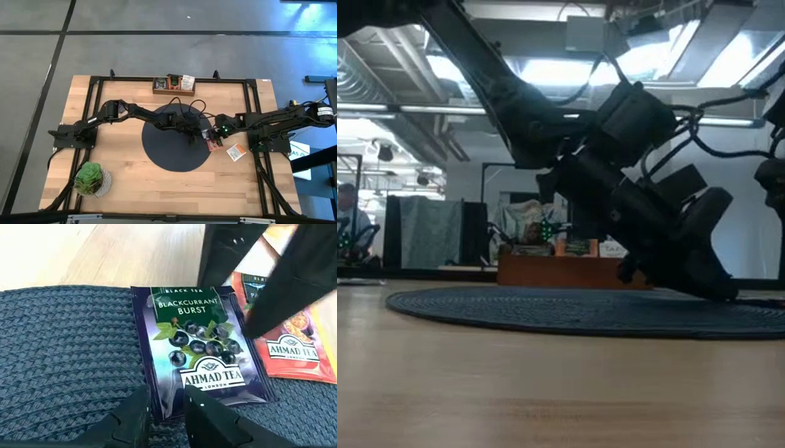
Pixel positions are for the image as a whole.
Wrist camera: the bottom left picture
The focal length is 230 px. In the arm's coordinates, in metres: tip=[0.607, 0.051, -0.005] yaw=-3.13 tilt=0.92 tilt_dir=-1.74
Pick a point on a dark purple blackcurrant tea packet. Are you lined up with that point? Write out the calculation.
Dark purple blackcurrant tea packet: pixel (198, 342)
Where the gripper would land if it went straight down: (162, 397)
Error right in the image ≈ 0.020 m
Error up in the image ≈ 0.032 m
Image right, in the arm's axes = (cos(yaw), sin(yaw)) = (cos(-3.13), sin(-3.13)) = (-1.000, -0.012)
Image up, in the arm's axes = (-sin(yaw), cos(yaw)) = (0.012, -1.000)
Move = error right × image right + error up × image up = 0.020 × (-1.000, -0.012) + 0.032 × (0.012, -1.000) = (-0.020, -0.032) m
Goal = tip + move = (0.607, 0.051) + (-0.020, -0.032) = (0.587, 0.019) m
Distance to move = √((-0.020)² + (-0.032)²) = 0.038 m
Lined up (within 0.02 m)? 0.038 ≥ 0.02, so no
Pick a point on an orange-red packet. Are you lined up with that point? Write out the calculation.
Orange-red packet: pixel (287, 342)
Where the gripper would land if it went straight down: (162, 397)
Error right in the image ≈ 0.079 m
Error up in the image ≈ 0.040 m
Image right, in the arm's axes = (cos(yaw), sin(yaw)) = (cos(-3.13), sin(-3.13)) = (-1.000, -0.012)
Image up, in the arm's axes = (-sin(yaw), cos(yaw)) = (0.012, -1.000)
Move = error right × image right + error up × image up = 0.079 × (-1.000, -0.012) + 0.040 × (0.012, -1.000) = (-0.079, -0.041) m
Goal = tip + move = (0.607, 0.051) + (-0.079, -0.041) = (0.528, 0.010) m
Distance to move = √((-0.079)² + (-0.041)²) = 0.089 m
Lined up (within 0.02 m)? 0.089 ≥ 0.02, so no
